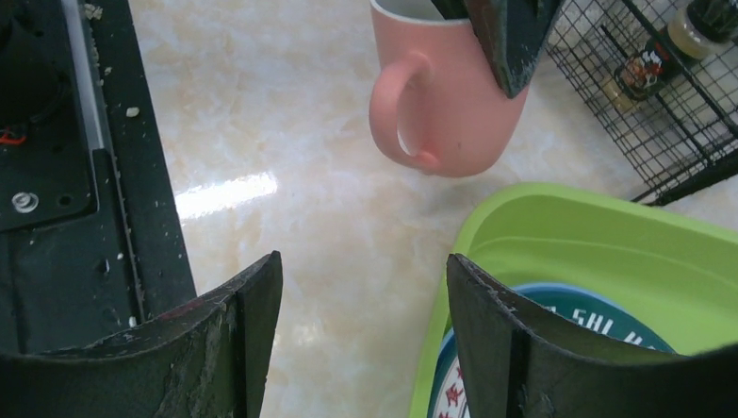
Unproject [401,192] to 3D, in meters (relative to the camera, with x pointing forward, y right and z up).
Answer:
(0.319, 0.025, 0.012)

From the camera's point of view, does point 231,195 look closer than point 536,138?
Yes

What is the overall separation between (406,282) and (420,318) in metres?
0.027

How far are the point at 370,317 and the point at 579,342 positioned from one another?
0.717 ft

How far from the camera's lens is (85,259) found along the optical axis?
265mm

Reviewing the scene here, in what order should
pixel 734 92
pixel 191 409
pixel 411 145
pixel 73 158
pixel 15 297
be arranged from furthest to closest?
pixel 734 92
pixel 73 158
pixel 15 297
pixel 411 145
pixel 191 409

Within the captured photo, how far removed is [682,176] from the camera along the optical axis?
0.373 m

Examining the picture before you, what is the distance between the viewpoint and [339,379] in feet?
0.874

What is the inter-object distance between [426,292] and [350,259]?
6.0cm

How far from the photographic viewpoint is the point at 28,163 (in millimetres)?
273

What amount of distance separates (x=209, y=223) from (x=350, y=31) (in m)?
0.210

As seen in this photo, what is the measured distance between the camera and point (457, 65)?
17.5 cm

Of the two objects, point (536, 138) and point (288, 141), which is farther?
point (536, 138)

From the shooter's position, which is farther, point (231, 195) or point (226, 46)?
point (226, 46)

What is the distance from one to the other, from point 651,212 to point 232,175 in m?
0.286

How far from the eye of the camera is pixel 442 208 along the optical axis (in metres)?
0.321

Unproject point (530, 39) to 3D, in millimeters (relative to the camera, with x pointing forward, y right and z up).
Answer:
(163, 65, 69)

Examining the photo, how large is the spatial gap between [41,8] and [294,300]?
0.989 feet

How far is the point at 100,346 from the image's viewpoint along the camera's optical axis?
72mm

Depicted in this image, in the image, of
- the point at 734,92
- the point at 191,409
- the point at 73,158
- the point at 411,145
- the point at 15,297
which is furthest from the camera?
the point at 734,92

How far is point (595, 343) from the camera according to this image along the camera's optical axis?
7.3 cm

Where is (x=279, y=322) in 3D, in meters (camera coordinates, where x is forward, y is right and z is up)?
(0.273, -0.060, -0.076)

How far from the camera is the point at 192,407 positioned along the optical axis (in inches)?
2.91
